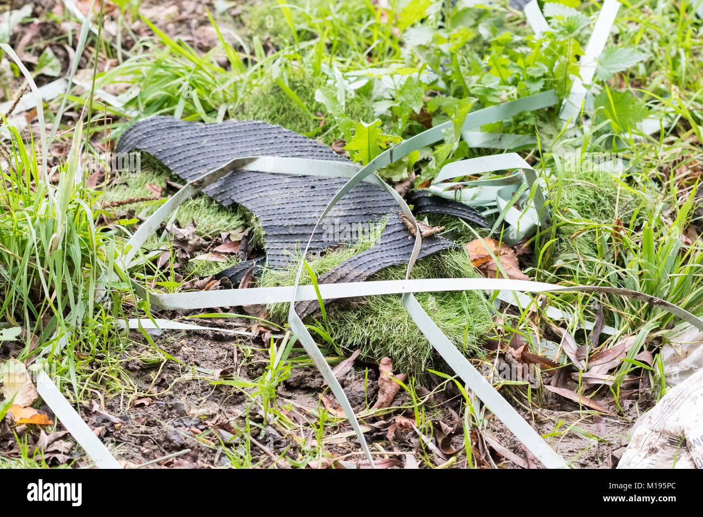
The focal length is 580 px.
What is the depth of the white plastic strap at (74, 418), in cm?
162.3
